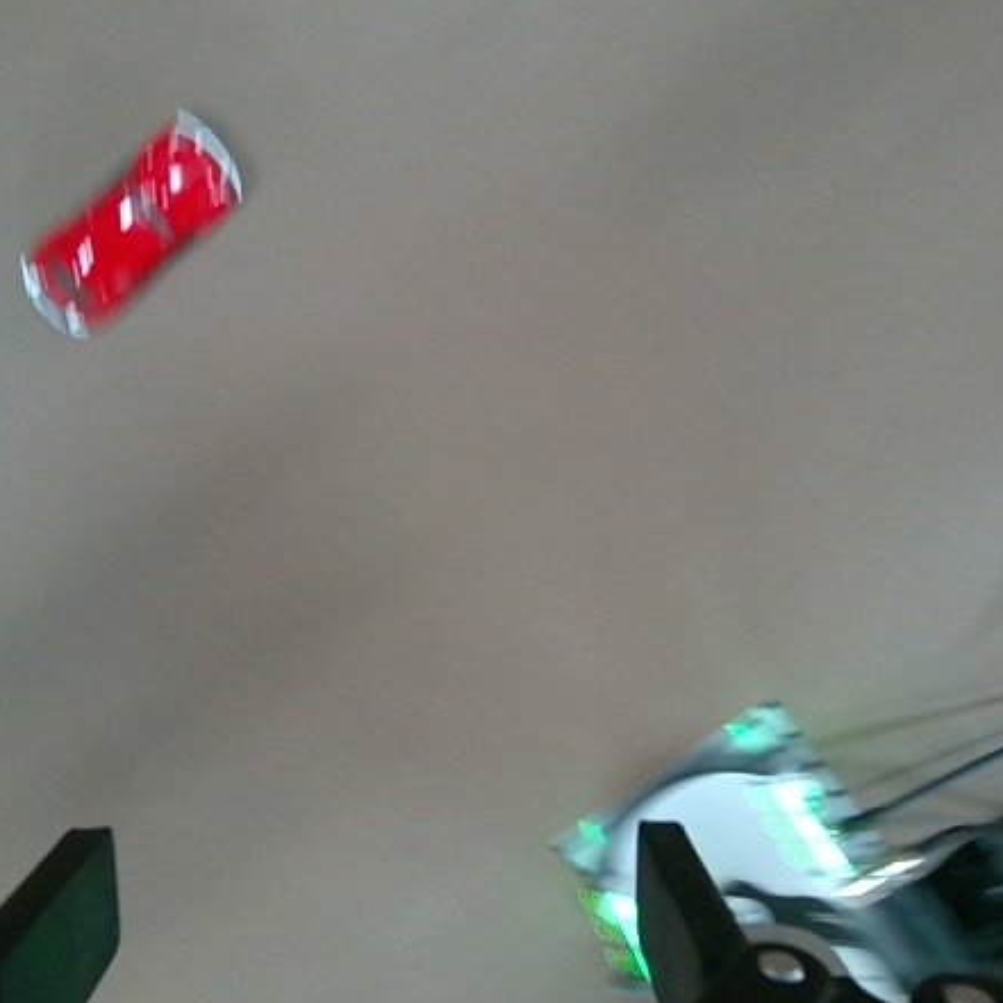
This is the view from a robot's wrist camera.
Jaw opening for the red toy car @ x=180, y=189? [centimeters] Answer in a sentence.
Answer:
The physical width of the red toy car @ x=180, y=189 comes out to 4.2 cm.
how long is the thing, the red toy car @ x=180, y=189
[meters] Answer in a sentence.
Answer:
The physical length of the red toy car @ x=180, y=189 comes to roughly 0.125 m.
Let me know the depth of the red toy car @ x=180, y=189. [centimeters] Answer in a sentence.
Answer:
In this image, the depth of the red toy car @ x=180, y=189 is roughly 42.8 cm.
